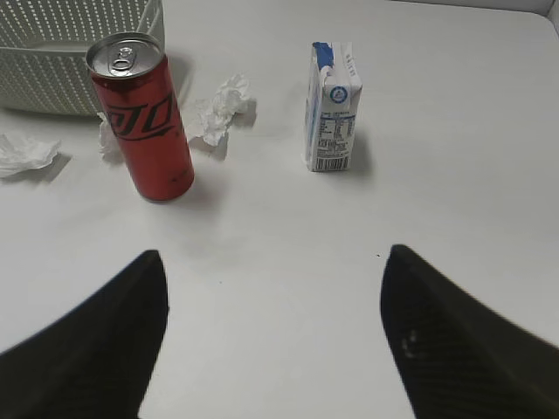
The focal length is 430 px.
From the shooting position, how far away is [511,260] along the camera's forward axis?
0.362 m

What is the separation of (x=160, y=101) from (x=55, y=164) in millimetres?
177

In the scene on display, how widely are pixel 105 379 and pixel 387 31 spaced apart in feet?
1.913

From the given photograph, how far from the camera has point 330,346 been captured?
0.315 m

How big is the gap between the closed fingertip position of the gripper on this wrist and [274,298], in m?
0.224

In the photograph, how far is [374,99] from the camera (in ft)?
1.611

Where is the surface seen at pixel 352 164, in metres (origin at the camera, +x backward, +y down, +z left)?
(-0.428, -0.029, -0.071)

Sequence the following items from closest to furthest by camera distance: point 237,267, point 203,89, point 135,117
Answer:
point 135,117
point 237,267
point 203,89

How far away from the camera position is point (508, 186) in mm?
412

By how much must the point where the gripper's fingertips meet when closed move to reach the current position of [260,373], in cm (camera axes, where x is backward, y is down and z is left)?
(-18.2, 10.1, 1.3)

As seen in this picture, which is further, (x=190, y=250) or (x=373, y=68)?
(x=373, y=68)

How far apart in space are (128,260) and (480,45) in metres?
0.499

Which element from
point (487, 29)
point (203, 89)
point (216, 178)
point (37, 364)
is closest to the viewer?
point (37, 364)

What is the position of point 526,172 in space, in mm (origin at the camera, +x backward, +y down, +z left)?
(-423, -21, -240)

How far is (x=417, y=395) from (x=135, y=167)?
30.8cm

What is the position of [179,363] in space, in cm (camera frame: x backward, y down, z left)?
(-30.6, 12.1, 7.2)

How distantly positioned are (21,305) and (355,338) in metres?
0.255

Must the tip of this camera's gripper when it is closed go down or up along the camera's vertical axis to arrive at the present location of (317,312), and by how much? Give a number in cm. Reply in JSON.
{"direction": "down", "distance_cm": 6.6}

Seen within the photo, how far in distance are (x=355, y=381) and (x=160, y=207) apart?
22.1 cm

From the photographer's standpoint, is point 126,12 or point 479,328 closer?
point 479,328

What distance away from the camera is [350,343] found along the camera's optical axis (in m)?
0.316

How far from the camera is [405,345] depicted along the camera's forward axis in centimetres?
10.5

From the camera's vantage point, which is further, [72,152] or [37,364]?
[72,152]

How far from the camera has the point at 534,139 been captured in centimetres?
45.2

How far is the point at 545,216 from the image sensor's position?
0.390 meters

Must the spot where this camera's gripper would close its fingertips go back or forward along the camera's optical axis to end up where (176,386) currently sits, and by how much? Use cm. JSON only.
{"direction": "forward", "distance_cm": 17.5}

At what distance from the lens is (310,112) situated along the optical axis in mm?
398
